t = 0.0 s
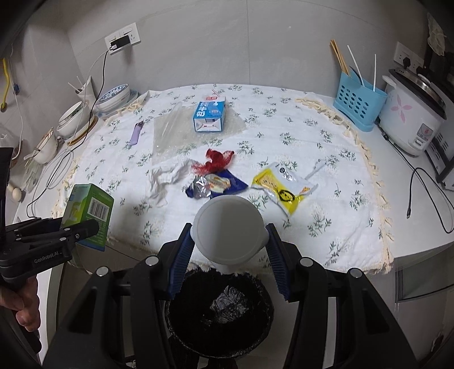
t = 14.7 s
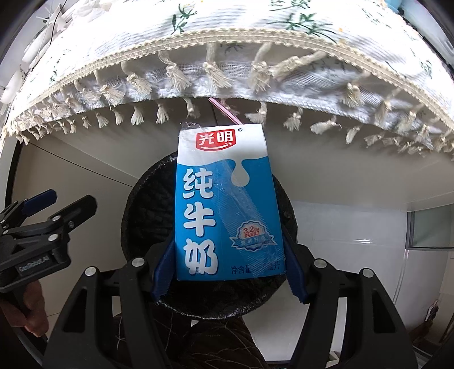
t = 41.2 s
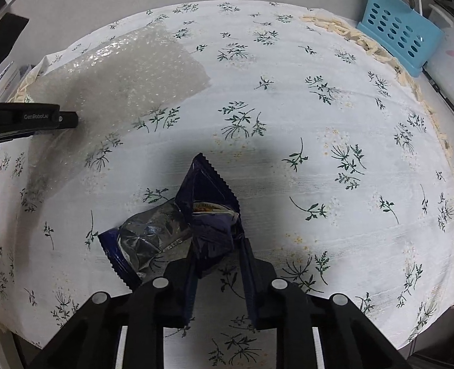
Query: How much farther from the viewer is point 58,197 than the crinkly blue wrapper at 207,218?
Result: 1.7 inches
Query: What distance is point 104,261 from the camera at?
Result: 4.9 inches
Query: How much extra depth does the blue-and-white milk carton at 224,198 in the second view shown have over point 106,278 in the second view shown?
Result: 1.7 inches
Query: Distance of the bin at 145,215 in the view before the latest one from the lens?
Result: 11.5 inches
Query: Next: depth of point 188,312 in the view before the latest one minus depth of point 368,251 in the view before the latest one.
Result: -20.9 inches
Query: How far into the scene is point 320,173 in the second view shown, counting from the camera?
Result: 12.6 inches
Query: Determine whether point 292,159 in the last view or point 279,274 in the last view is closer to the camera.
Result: point 279,274 in the last view
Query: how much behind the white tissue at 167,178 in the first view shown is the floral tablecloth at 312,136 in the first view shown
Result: 2.8 inches
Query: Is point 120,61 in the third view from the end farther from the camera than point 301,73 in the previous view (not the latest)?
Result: yes
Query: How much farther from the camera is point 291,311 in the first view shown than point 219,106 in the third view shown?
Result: 21.3 inches
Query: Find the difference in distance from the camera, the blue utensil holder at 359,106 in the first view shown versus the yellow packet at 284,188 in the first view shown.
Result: 2.9 inches
